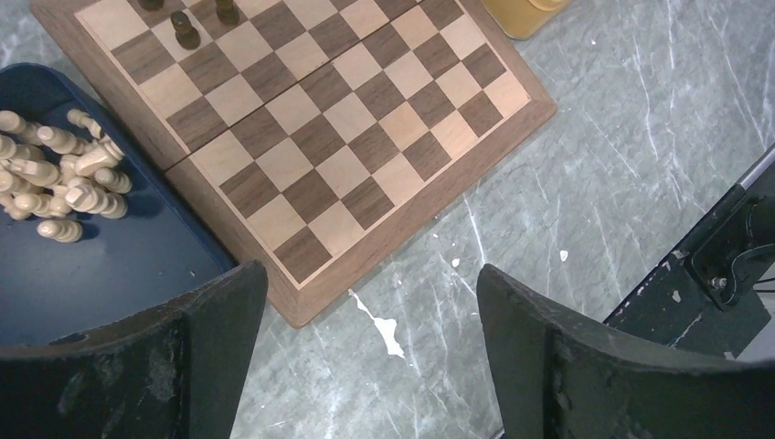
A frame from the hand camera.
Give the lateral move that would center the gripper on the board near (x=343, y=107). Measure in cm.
Left: 2.9 centimetres
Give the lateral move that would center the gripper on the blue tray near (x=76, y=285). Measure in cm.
Left: 21.0 centimetres
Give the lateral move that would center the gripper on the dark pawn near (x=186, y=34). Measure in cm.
Left: 13.3 centimetres
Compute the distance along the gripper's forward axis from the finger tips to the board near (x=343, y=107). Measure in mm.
~177 millimetres
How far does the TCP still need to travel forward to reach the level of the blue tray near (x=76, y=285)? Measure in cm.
~5.4 centimetres
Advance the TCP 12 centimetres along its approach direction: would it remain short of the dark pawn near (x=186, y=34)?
Yes
